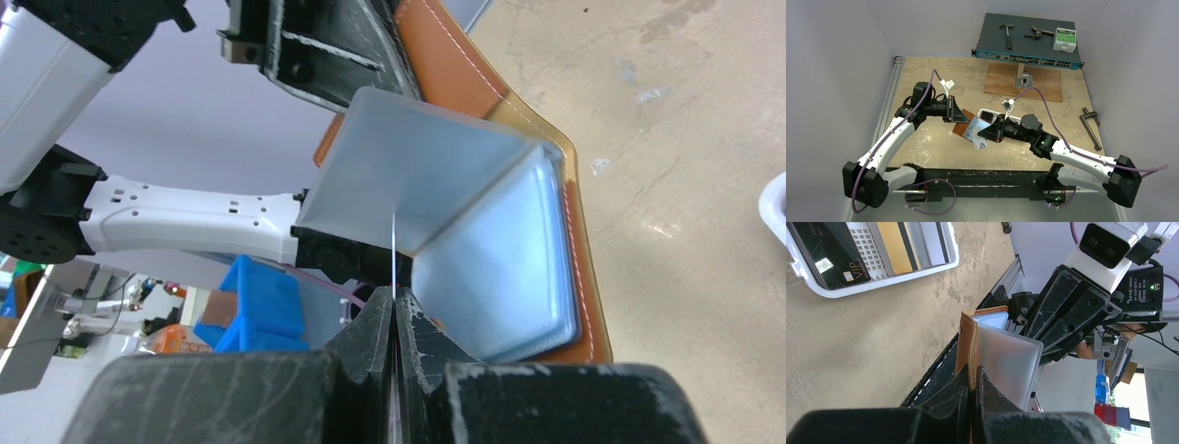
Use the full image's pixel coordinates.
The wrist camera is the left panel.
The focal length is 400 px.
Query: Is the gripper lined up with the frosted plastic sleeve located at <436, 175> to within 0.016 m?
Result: No.
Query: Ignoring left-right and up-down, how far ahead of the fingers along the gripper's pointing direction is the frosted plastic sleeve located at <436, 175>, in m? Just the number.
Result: 0.028
